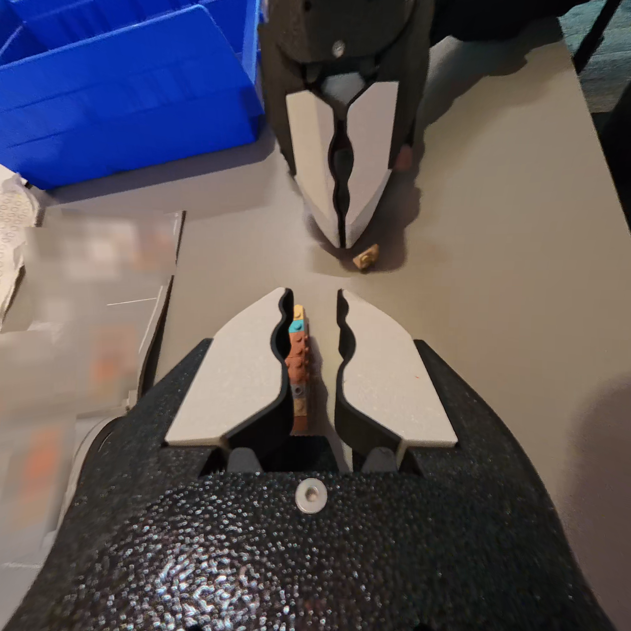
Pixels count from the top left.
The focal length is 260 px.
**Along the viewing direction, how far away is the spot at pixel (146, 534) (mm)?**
44 mm

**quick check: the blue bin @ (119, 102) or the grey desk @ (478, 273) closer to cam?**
the grey desk

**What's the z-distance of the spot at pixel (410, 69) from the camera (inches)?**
5.4 in

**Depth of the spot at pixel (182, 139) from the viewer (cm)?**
26.2 cm

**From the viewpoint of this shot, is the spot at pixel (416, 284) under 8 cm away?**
no

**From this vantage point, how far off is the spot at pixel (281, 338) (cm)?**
9.8 cm

